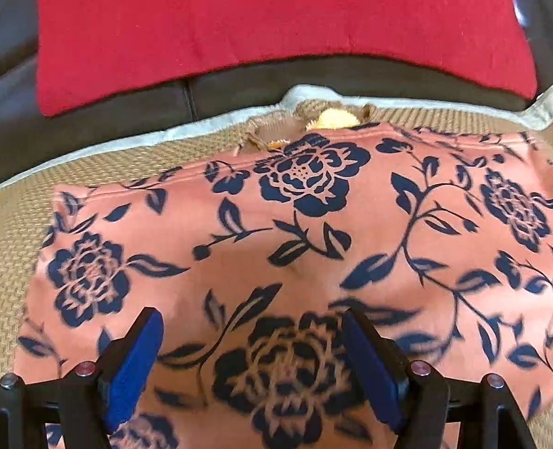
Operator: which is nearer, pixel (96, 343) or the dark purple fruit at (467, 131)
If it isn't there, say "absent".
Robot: absent
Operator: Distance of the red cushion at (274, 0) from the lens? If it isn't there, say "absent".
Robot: 286 millimeters.
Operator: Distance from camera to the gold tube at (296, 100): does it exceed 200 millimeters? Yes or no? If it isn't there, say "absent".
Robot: absent
